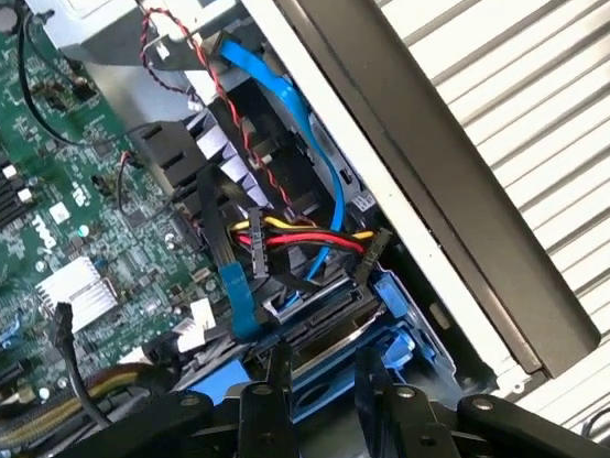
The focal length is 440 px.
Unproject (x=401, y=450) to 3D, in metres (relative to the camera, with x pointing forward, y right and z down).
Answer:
(0.082, 0.019, 0.043)

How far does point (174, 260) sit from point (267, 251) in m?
0.194

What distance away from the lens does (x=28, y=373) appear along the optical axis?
1.032 ft

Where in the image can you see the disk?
(339, 348)

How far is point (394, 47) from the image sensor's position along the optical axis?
17.7 cm

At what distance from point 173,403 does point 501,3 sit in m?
0.385

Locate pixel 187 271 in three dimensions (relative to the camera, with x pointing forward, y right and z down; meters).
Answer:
(0.322, -0.088, 0.032)

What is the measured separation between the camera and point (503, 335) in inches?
6.72

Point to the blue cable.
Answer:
[304,127]

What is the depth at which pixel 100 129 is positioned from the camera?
326 millimetres

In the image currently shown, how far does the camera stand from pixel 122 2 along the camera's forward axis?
0.810 feet

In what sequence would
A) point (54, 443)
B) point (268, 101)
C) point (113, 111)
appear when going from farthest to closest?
point (113, 111) > point (54, 443) > point (268, 101)

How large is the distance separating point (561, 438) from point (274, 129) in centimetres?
19.5

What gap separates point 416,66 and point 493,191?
0.195ft

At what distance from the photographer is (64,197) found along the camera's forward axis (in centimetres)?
32.3

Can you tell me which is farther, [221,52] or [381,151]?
[221,52]

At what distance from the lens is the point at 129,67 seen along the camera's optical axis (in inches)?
13.32

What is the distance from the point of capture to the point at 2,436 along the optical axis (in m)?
0.233

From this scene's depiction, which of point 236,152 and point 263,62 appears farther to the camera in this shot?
point 236,152
